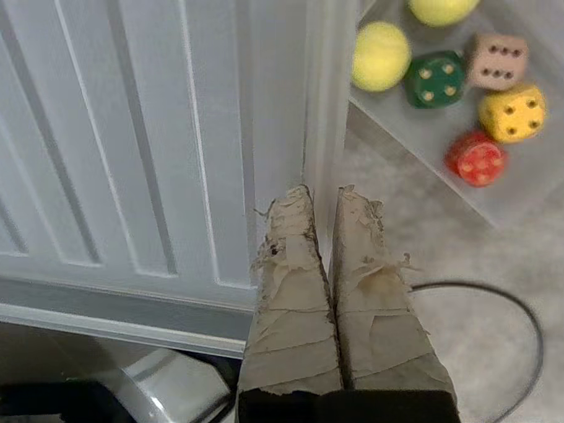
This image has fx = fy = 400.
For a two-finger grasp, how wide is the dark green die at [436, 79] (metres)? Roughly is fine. Something like 0.06 m.
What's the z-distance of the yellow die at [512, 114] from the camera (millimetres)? Looks like 396 mm.
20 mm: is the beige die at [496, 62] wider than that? Yes
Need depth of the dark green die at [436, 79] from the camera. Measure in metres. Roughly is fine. 0.39 m, roughly.
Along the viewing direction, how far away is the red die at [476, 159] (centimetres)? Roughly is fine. It's about 42 cm away.
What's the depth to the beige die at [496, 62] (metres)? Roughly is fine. Its depth is about 0.38 m.
